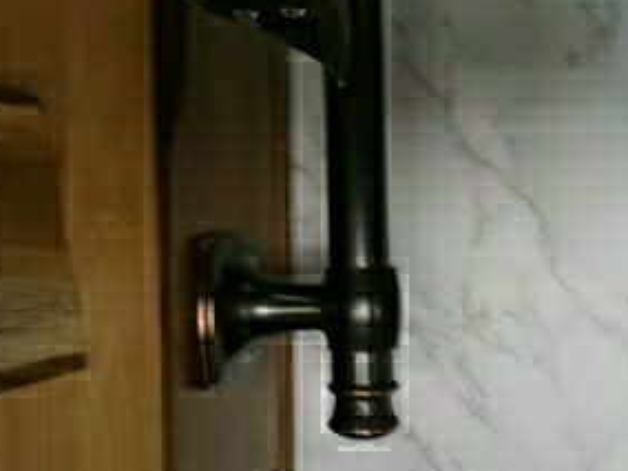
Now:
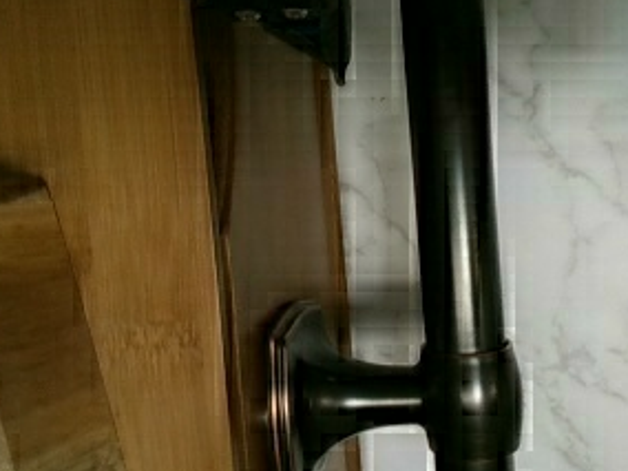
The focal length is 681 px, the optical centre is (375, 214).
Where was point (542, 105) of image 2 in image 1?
[456, 105]
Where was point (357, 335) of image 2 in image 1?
hidden
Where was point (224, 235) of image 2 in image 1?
[167, 148]
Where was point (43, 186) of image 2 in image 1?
[37, 104]
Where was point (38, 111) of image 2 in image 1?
[40, 50]
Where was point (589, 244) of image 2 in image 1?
[491, 222]
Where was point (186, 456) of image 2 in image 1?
[124, 309]
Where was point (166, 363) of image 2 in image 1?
[116, 237]
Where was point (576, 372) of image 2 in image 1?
[477, 331]
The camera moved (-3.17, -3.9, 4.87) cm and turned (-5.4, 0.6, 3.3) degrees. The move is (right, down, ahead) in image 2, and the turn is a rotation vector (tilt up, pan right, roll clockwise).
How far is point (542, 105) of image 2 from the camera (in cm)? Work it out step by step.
In image 1: (456, 105)
Lens distortion: small
Corrected for the turn = (456, 105) rotated by (5.4, -0.6, -3.3) degrees = (442, 34)
Disparity in x = 442 - 542 = -100 px
Pixels from centre = 442 - 375 = 67 px
Depth = (focal length × move right - pixels from centre × move ahead) / disparity = (681 × (-3.17) - 67 × 4.87) / (-100) = (-2158.77 - 326.29) / (-100) = -2485.06 / (-100) = 24.9 cm
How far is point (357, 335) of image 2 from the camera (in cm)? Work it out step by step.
In image 1: hidden, so can't triangulate
Depth ≈ 27.0 cm
